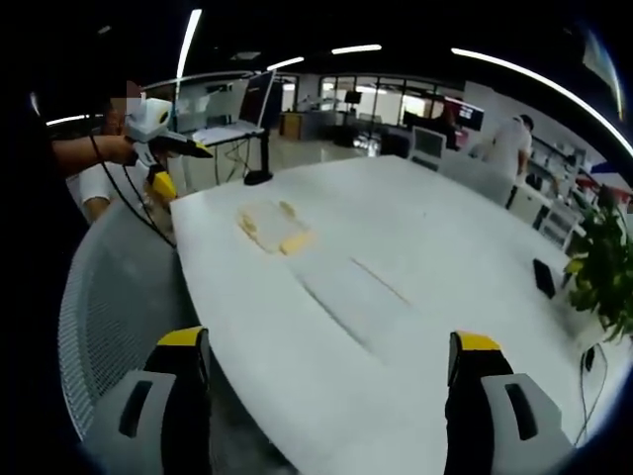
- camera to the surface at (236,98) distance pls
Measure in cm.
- The surface at (236,98) sits about 444.1 cm away.
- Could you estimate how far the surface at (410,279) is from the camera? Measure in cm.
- The camera is 34.4 cm from the surface at (410,279).
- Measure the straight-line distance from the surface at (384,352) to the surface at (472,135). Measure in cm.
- Estimated: 395.8 cm.
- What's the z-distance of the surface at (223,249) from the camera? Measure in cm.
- The surface at (223,249) sits about 36.5 cm away.
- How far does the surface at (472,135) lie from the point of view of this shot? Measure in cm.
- Roughly 262.2 cm from the viewpoint.
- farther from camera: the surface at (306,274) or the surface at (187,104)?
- The surface at (187,104) is more distant.
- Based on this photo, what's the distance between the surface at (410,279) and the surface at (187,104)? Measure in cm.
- Close to 619.2 cm.
